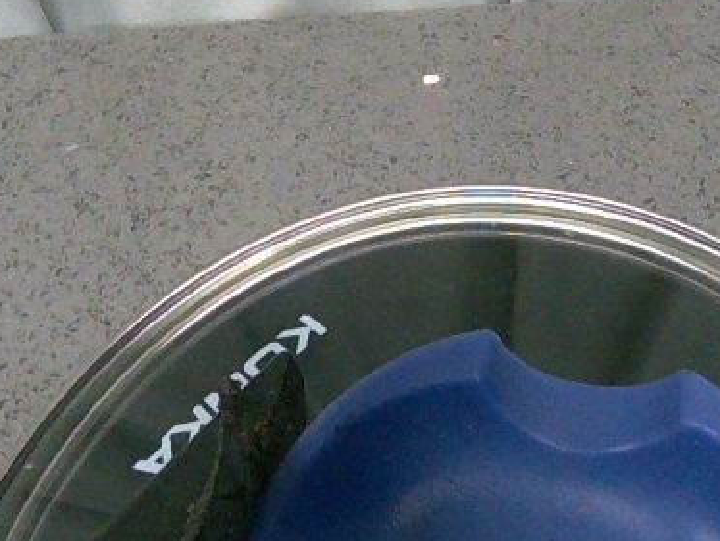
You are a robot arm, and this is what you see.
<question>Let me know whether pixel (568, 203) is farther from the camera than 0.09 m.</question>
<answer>yes</answer>
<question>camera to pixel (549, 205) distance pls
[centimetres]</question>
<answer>14.6 cm</answer>
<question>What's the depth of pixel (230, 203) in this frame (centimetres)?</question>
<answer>27.2 cm</answer>
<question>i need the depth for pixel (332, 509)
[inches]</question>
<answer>3.1 in</answer>
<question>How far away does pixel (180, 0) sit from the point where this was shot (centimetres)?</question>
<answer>32.7 cm</answer>
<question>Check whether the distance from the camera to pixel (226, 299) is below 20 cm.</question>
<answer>yes</answer>
